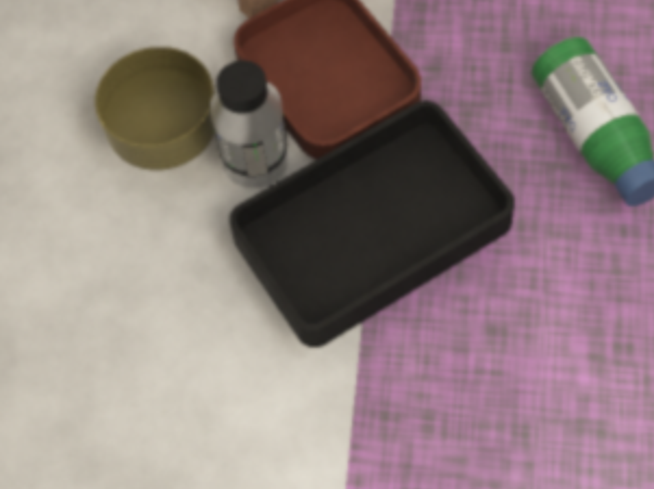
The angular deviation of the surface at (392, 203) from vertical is 90 degrees.
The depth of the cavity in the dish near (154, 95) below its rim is 2.4 centimeters.
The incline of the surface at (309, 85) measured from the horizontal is 0 degrees.
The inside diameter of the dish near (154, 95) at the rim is 7.4 centimeters.
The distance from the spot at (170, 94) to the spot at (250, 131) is 10.7 centimeters.
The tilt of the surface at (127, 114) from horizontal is 0 degrees.
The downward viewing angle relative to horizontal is 63 degrees.
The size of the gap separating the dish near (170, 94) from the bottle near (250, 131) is 1.0 centimeters.
